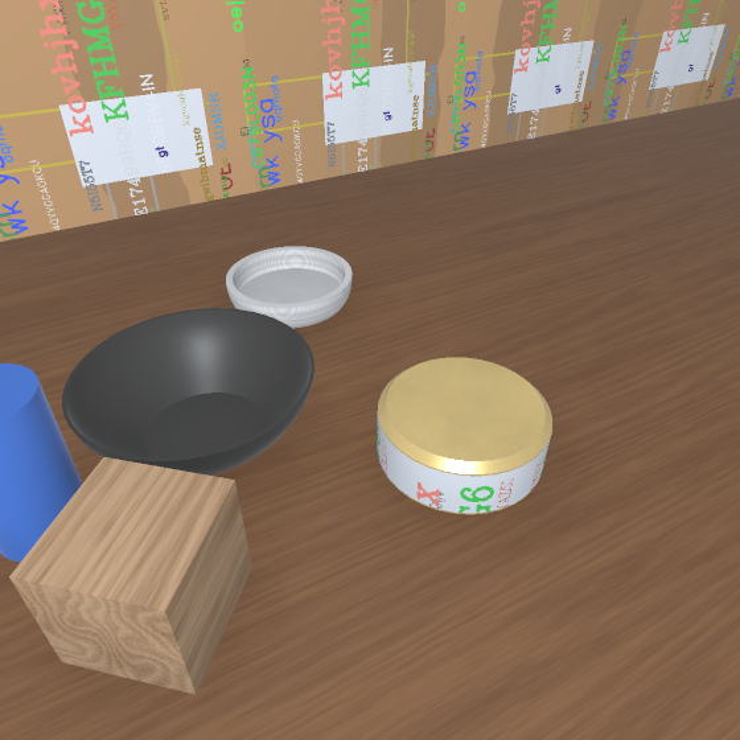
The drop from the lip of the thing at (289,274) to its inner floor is 15 mm.
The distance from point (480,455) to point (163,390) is 182 mm.
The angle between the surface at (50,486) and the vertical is 0 deg.
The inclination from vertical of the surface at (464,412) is 90 deg.
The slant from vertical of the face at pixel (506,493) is 0 deg.
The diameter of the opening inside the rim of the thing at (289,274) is 79 mm.
